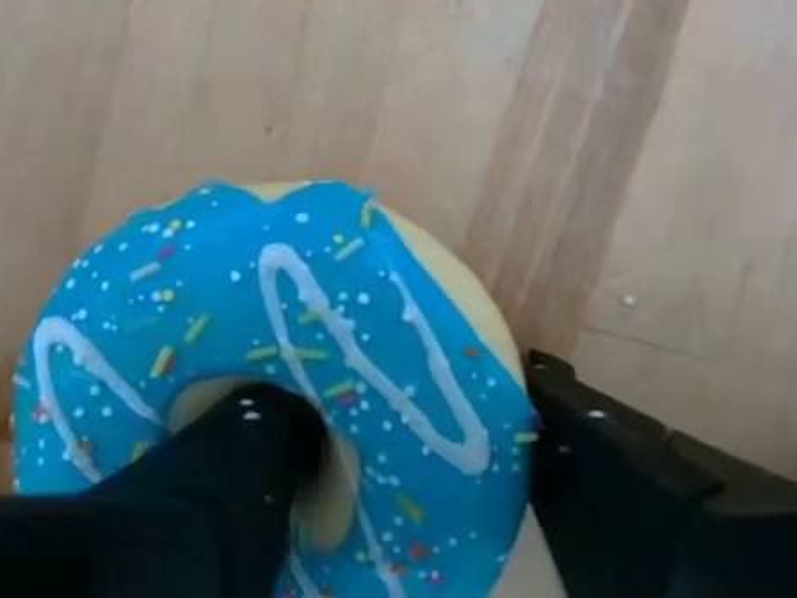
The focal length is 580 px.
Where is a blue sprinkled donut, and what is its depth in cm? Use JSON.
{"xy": [294, 367], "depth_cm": 8.0}
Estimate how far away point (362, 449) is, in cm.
8.3
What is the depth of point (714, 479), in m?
0.062
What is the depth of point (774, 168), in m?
0.095
